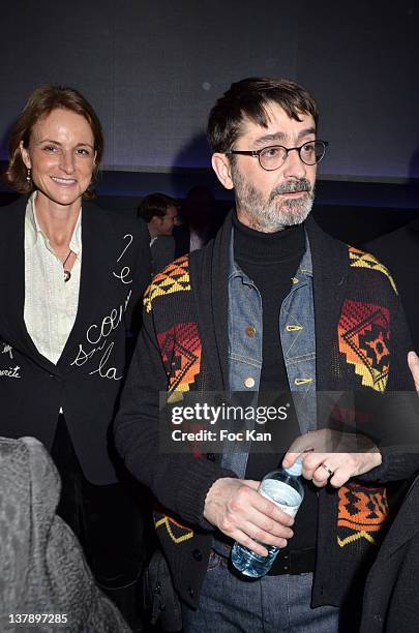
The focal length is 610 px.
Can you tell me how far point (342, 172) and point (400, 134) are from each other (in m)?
0.76

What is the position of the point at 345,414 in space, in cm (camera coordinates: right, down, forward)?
(32, 23, 144)

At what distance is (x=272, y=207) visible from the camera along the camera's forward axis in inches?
64.0

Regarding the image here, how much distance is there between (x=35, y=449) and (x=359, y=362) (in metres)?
0.97

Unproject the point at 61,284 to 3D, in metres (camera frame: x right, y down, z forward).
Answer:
(-0.53, -0.11, 2.20)

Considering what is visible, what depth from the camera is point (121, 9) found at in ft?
20.1

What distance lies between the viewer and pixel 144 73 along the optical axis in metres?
6.38

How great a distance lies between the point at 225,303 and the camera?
155 cm

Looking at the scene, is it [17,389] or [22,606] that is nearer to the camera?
[22,606]

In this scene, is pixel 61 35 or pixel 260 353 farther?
pixel 61 35

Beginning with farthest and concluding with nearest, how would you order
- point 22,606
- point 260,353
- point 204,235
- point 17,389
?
point 204,235, point 17,389, point 260,353, point 22,606

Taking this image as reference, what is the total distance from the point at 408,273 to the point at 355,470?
84 centimetres

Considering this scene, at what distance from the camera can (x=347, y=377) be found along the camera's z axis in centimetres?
146

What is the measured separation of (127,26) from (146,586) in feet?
19.1

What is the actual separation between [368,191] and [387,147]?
54 cm

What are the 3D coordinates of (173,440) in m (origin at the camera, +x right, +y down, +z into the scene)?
(-0.09, 0.30, 1.49)

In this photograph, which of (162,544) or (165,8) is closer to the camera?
(162,544)

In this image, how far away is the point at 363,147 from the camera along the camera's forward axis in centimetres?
696

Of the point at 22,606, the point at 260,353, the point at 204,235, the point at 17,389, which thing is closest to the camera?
the point at 22,606

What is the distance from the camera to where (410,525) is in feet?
3.41

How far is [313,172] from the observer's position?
168 centimetres

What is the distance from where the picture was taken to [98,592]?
30.1 inches

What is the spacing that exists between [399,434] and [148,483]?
1.97 feet
